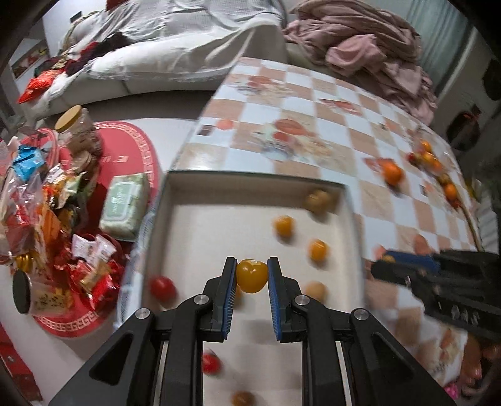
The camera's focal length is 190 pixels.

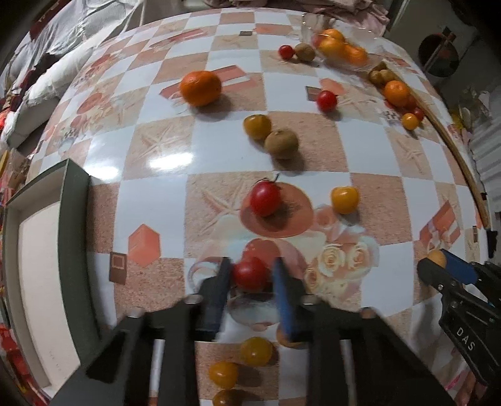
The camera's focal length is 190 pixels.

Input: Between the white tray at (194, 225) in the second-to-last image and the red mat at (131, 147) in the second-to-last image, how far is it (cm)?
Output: 47.7
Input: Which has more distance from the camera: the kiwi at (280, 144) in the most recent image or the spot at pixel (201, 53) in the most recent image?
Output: spot at pixel (201, 53) in the most recent image
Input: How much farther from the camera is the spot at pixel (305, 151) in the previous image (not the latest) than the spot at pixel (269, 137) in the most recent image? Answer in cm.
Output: 14.0
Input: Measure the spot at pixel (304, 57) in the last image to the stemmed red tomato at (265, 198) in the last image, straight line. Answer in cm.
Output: 19.8
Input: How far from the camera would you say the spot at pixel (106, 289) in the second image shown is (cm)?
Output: 11.8
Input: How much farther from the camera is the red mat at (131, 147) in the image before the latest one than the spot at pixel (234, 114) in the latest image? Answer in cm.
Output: 33.4
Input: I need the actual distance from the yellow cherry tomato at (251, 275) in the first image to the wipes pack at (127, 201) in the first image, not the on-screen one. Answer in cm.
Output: 36.3
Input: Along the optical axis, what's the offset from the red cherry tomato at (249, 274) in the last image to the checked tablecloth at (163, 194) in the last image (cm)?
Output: 3.2
